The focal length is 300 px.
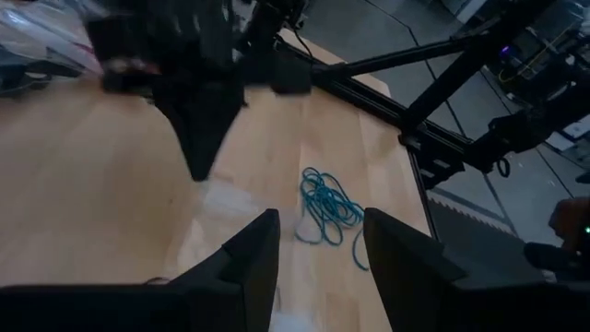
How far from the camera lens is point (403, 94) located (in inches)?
114.93

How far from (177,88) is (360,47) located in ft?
10.58

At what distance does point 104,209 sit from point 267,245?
25.3cm

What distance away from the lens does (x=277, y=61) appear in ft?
0.66

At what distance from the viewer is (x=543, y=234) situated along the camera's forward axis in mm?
2383

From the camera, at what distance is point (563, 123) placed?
2.053ft

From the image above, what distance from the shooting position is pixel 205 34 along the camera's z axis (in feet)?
0.70

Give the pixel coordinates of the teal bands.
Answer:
(326, 207)

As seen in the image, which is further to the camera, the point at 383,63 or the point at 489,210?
the point at 489,210

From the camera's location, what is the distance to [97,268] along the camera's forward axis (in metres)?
0.24

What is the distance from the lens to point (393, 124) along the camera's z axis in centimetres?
66.0

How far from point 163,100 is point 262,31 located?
33.4 cm

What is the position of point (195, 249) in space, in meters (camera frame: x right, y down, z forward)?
(-0.098, 0.078, 0.288)

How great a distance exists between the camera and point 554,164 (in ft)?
12.38

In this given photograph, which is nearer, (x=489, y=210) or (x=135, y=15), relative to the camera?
(x=135, y=15)

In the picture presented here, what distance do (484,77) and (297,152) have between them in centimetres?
565.3

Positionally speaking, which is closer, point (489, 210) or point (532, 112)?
point (532, 112)

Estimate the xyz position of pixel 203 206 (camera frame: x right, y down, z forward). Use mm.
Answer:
(-100, 40, 319)
